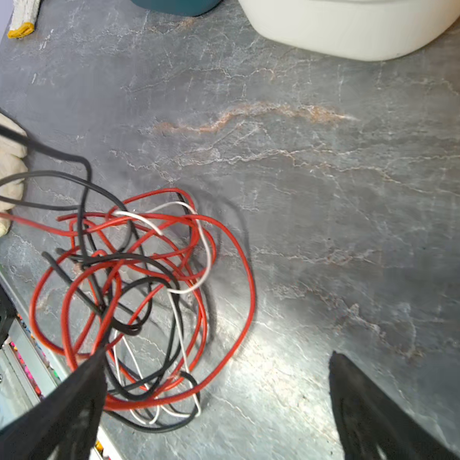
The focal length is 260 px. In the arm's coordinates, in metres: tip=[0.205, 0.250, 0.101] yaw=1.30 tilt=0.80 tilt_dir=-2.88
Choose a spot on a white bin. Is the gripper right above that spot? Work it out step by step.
White bin: at (356, 29)
Where the gripper would land: (276, 325)
Error right in the picture ≈ 0.062 m
Error up in the picture ≈ 0.153 m
Picture right, in the arm's axes = (cos(yaw), sin(yaw)) = (cos(1.30), sin(1.30)) = (0.267, 0.964)
Picture up, in the arm's axes = (-sin(yaw), cos(yaw)) = (-0.964, 0.267)
Move = error right × picture right + error up × picture up = 0.062 × (0.267, 0.964) + 0.153 × (-0.964, 0.267) = (-0.131, 0.101) m
New position = tip + move = (0.205, 0.250) + (-0.131, 0.101) = (0.074, 0.351) m
Length of the move = √((-0.131)² + 0.101²) = 0.165 m
Lined up (within 0.02 m)? 0.165 ≥ 0.02, so no
